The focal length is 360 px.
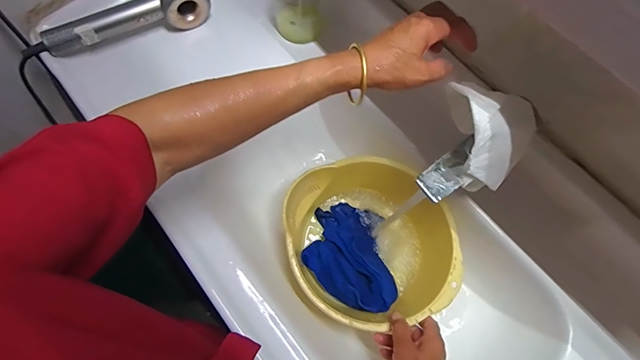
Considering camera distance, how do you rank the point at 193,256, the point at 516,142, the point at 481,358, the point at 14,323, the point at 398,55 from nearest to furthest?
the point at 14,323 → the point at 398,55 → the point at 516,142 → the point at 193,256 → the point at 481,358

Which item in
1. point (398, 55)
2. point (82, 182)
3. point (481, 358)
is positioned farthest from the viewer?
point (481, 358)

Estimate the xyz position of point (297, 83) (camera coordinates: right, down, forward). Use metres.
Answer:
(-0.020, -0.087, 0.322)

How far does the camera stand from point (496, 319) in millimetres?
559

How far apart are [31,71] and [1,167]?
22.56 inches

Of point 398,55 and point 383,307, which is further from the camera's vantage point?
point 383,307

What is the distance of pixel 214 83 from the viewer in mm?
317

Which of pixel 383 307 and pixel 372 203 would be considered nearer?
pixel 383 307

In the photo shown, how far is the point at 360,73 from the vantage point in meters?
0.327

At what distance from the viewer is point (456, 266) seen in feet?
1.693

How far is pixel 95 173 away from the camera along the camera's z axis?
248 millimetres

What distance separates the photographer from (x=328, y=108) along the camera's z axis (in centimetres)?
61.9

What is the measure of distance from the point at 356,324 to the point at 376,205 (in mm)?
214

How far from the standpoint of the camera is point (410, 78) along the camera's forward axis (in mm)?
334

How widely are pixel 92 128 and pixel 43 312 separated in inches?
5.16

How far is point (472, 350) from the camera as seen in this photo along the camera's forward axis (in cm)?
55.2

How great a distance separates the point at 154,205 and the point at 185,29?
0.329 m

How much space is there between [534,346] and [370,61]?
0.450 meters

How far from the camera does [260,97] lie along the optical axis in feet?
1.036

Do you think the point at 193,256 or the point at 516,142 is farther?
the point at 193,256

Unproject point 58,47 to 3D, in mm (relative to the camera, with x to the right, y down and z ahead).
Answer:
(-408, -206, 543)

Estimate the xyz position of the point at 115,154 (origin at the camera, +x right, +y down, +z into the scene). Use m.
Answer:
(-0.153, -0.019, 0.265)

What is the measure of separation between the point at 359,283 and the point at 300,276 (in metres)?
0.107
